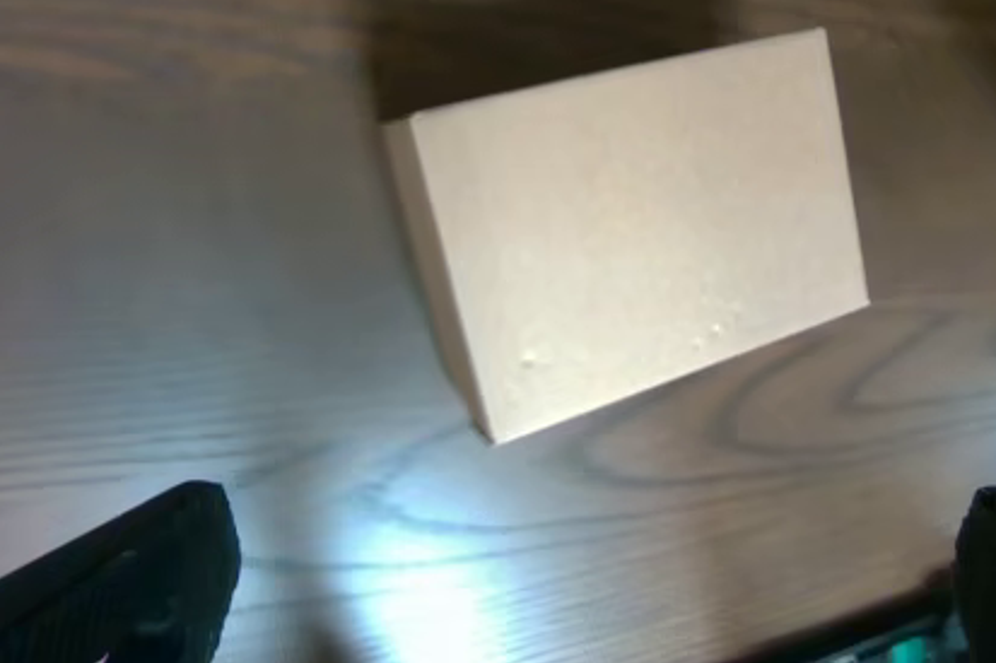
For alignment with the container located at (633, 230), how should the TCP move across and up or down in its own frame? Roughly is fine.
2cm right, 6cm down

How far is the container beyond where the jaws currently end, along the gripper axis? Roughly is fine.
Approximately 23cm

